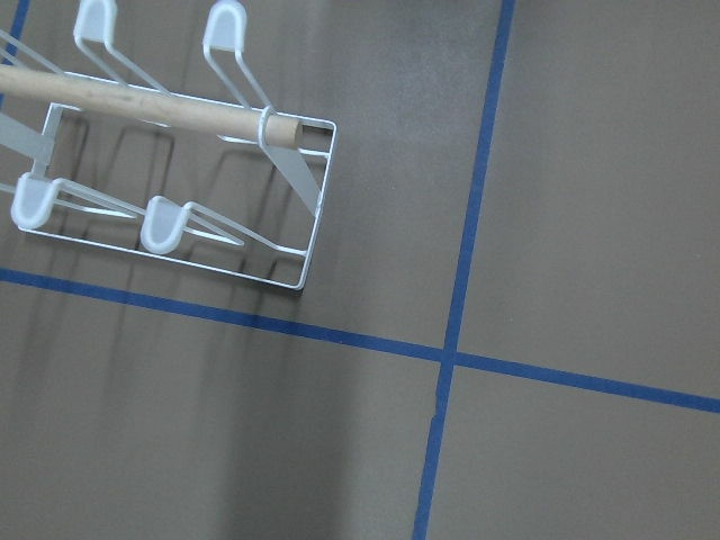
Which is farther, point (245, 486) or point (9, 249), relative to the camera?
point (9, 249)

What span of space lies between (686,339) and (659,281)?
0.151 ft

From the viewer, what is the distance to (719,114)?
1.306ft

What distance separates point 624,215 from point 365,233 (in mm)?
197

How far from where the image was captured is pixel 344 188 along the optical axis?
0.404 m

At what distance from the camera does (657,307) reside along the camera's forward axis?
0.385 m

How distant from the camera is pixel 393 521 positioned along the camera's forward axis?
379 millimetres

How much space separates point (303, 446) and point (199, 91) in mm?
290

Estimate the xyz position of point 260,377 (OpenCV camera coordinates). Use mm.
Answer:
(-76, 83, 393)

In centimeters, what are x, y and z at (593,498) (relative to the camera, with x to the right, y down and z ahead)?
(16.8, 16.7, 37.4)

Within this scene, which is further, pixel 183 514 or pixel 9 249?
pixel 9 249

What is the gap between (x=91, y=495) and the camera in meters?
0.390

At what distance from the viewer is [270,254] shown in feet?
1.305

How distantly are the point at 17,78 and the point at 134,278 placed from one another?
193mm

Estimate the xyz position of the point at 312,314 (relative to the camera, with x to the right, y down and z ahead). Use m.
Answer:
(-0.037, 0.035, 0.396)

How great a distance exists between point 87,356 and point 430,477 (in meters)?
0.277

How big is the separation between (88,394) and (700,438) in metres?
0.457

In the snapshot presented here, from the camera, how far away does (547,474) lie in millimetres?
377

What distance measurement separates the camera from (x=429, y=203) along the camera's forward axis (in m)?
0.401

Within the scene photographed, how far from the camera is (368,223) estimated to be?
15.77 inches
